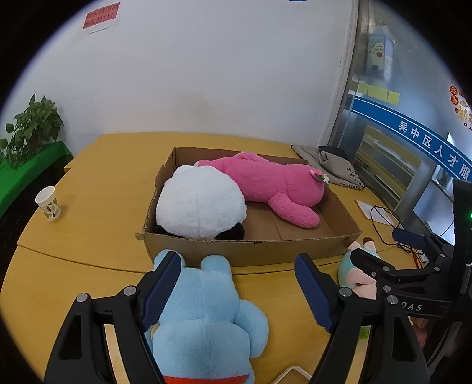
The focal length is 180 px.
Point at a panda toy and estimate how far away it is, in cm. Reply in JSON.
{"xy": [201, 202], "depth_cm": 26.7}
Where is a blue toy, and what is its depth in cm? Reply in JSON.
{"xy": [203, 319], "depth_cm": 15.8}
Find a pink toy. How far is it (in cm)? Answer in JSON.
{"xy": [271, 185], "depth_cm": 42.5}
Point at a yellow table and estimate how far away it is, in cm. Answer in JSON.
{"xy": [97, 183], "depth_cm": 42.8}
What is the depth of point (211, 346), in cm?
13.5
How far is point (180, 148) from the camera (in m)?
0.491
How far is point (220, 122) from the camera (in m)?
0.872
